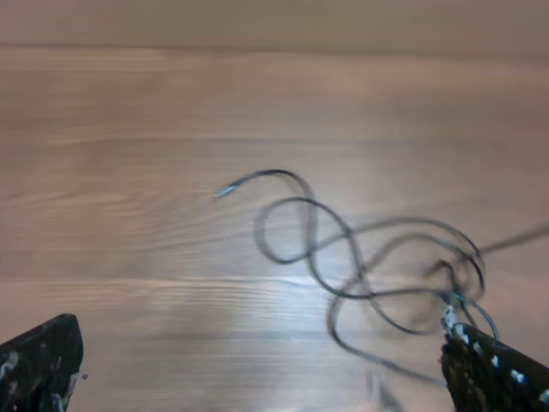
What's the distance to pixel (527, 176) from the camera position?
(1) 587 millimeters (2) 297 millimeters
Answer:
(1) 587 millimeters
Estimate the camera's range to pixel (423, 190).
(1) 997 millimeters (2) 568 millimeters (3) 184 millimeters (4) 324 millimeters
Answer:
(2) 568 millimeters
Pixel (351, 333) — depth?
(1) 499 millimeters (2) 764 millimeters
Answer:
(1) 499 millimeters
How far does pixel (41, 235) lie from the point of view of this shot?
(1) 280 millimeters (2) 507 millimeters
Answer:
(2) 507 millimeters
